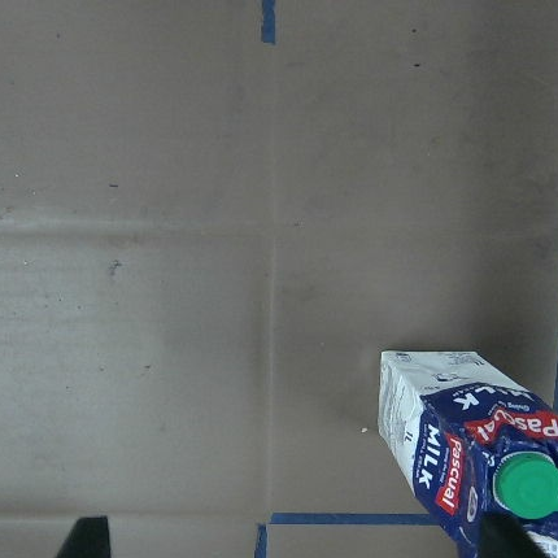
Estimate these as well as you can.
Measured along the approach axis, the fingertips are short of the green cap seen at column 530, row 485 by 12.5 cm.
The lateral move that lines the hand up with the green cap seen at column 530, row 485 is 12.3 cm to the right.
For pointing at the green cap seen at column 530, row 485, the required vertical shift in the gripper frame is down.
